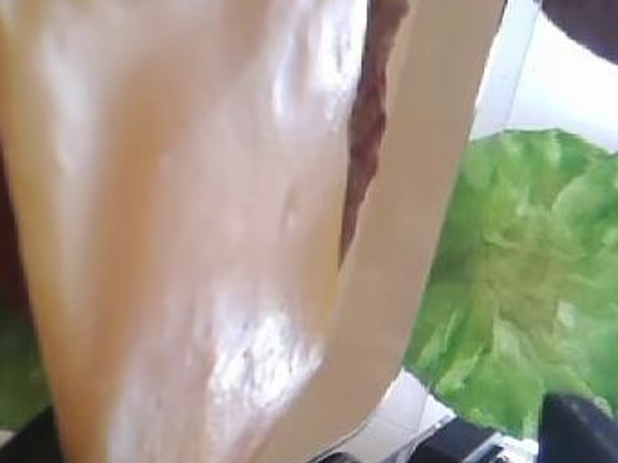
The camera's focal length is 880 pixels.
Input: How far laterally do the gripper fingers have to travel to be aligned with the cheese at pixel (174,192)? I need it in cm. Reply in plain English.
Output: Roughly 1.8 cm to the left for the cheese at pixel (174,192).
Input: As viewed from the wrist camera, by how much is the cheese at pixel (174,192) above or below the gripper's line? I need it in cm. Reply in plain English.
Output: Go 3.6 cm up.
